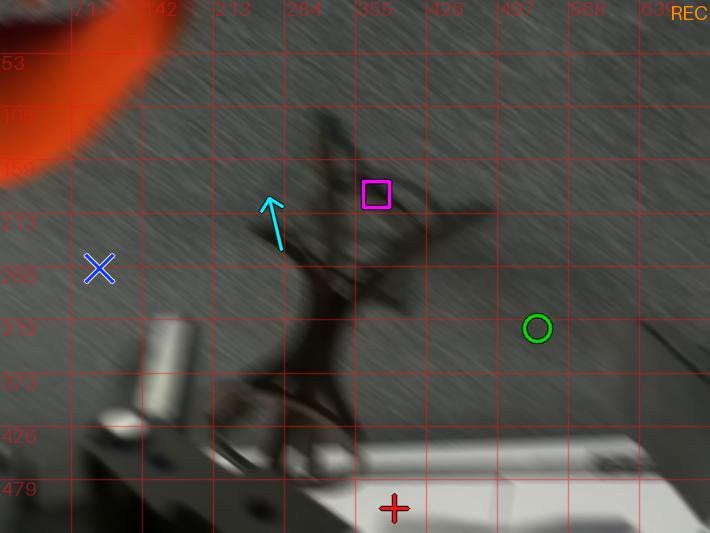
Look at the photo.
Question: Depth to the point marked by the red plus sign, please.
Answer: 2.02 meters

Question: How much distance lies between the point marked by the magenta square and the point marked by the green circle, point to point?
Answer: 0.50 meters

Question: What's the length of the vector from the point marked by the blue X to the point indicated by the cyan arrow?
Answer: 0.62 meters

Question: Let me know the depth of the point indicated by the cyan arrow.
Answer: 1.67 meters

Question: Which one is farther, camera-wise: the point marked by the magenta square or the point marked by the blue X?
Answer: the point marked by the blue X

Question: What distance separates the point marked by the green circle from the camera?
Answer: 1.75 meters

